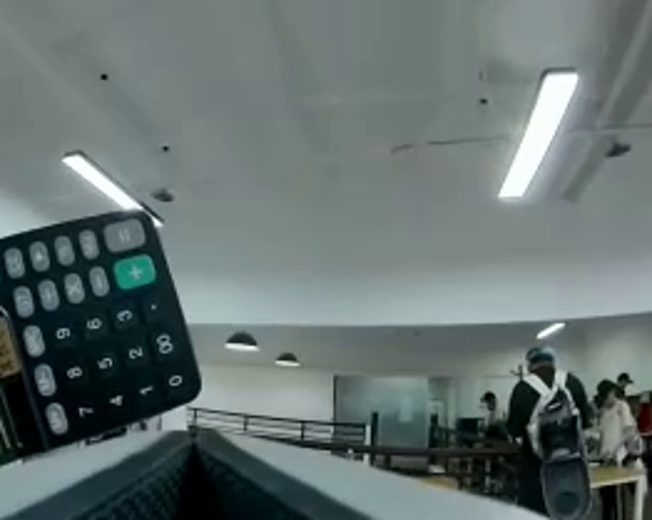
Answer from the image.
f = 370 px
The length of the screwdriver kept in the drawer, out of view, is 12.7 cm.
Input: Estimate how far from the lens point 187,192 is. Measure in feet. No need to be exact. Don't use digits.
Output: Fourteen feet.
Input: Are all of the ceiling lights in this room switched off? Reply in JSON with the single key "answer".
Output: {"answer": "no"}
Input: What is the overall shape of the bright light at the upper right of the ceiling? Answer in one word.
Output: Rectangular
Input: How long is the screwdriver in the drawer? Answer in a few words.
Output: 12.7 cm
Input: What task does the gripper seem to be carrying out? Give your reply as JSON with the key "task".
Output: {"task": "handling a calculator"}
